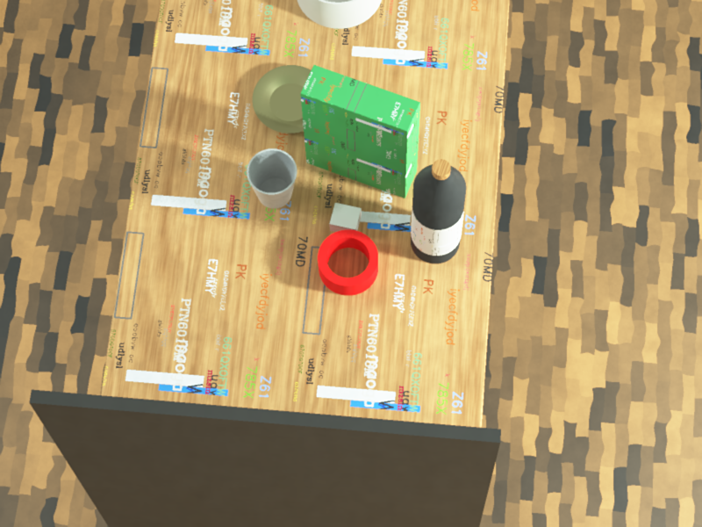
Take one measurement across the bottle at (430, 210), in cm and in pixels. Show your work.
Actual size: about 8.5 cm
Opposite edges: (412, 209), (463, 213)
Size in the image = sqrt((463 - 412)^2 + (213 - 209)^2) = 51 px
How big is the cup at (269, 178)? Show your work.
Actual size: about 10.2 cm
Opposite edges: (263, 205), (277, 150)
Size in the image = sqrt((277 - 263)^2 + (205 - 150)^2) = 57 px
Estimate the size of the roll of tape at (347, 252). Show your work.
Actual size: about 11.6 cm
Opposite edges: (347, 229), (347, 295)
Size in the image = 295 - 229 = 66 px
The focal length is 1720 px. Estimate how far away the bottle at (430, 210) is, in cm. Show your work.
Distance from the camera = focal length * actual size / size in the image = 1720 * 8.5 / 51 = 286.7 cm
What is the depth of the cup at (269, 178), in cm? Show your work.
Distance from the camera = focal length * actual size / size in the image = 1720 * 10.2 / 57 = 307.8 cm
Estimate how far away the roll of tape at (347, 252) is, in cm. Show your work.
Distance from the camera = focal length * actual size / size in the image = 1720 * 11.6 / 66 = 302.3 cm
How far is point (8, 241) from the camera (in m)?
3.930
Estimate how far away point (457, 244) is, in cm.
301.2
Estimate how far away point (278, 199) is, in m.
3.031
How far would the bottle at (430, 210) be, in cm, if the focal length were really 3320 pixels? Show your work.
Distance from the camera = focal length * actual size / size in the image = 3320 * 8.5 / 51 = 553.3 cm
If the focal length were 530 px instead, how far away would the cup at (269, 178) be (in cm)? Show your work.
Distance from the camera = focal length * actual size / size in the image = 530 * 10.2 / 57 = 94.8 cm
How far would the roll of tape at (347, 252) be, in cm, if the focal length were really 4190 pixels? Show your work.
Distance from the camera = focal length * actual size / size in the image = 4190 * 11.6 / 66 = 736.4 cm
